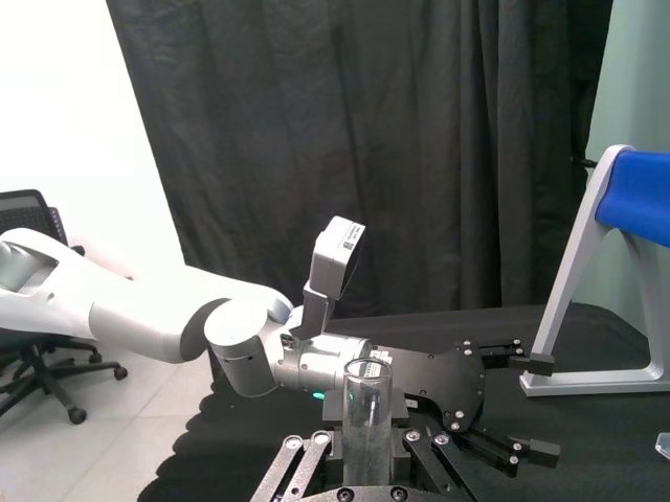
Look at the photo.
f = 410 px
Is it more than 60 centimetres from the camera to point column 356, row 221? Reply YES or NO. -> YES.
is point column 63, row 385 more distant from the lens than the test tube at column 366, row 418
Reply YES or NO. -> YES.
Which is nearer to us in this shot, point column 598, row 326 or point column 79, row 374? -> Point column 598, row 326.
Quick one: depth of point column 237, row 380? Don't use digits. -> Thirty-eight centimetres.
Point column 570, row 453 and point column 612, row 130: which is further from the camera? -> Point column 612, row 130.
